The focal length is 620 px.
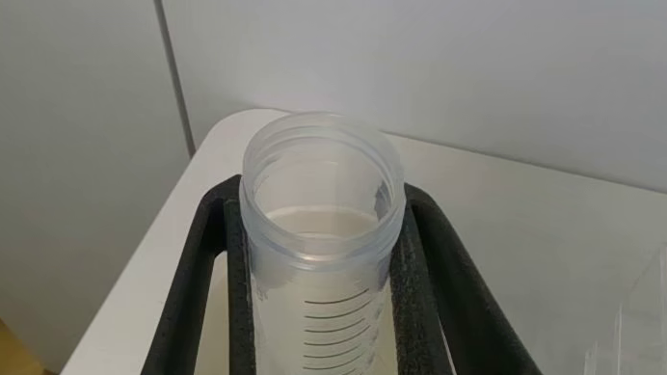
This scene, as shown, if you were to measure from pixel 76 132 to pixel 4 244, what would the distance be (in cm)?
30.4

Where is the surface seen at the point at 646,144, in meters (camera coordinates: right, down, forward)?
(0.142, -0.019, 0.302)

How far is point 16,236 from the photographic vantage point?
628 millimetres

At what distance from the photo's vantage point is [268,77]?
33.4 centimetres

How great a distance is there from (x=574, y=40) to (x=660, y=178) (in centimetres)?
9.0

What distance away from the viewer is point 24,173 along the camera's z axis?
51.9cm

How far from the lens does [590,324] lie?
0.272 metres

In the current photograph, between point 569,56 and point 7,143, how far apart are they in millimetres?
427

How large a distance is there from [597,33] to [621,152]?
69 millimetres

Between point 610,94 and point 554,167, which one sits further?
point 554,167

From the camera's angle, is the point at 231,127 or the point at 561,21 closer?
the point at 561,21

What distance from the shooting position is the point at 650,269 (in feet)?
0.710

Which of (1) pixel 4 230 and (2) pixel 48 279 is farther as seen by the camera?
(2) pixel 48 279

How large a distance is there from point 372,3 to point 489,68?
61mm

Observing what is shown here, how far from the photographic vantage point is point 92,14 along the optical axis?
340mm

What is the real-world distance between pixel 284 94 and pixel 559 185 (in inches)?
5.82

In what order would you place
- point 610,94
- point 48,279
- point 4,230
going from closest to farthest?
point 610,94 < point 4,230 < point 48,279

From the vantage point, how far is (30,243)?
0.628 m

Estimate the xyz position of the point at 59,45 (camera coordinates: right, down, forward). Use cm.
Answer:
(-17.0, -8.8, 37.1)

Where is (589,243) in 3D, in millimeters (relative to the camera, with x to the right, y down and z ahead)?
(117, 26, 300)

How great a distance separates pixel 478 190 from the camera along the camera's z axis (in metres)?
0.323

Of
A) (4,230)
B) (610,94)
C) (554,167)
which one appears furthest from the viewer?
(4,230)

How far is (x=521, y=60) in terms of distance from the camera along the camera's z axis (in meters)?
0.286
